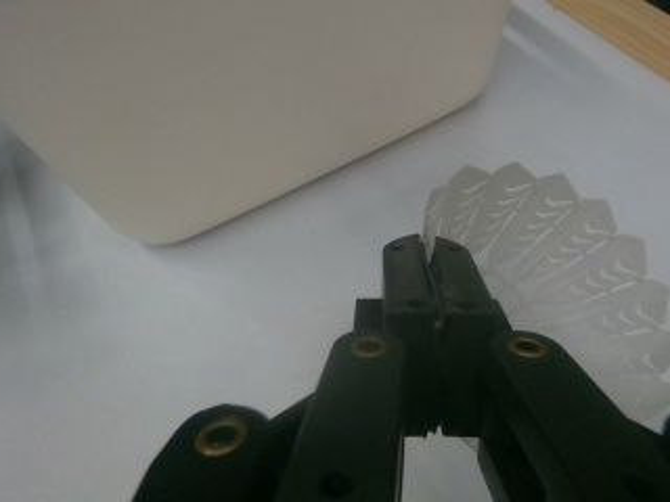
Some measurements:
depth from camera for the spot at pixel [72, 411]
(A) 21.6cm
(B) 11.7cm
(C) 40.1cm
(A)
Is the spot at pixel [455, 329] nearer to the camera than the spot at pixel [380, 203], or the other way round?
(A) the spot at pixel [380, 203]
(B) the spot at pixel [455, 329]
(B)
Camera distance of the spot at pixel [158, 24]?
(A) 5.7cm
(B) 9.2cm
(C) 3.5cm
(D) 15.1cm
(D)
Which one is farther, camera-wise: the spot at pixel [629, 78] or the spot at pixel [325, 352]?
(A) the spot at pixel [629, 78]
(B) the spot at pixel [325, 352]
(A)
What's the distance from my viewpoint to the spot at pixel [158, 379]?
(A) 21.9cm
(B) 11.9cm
(A)
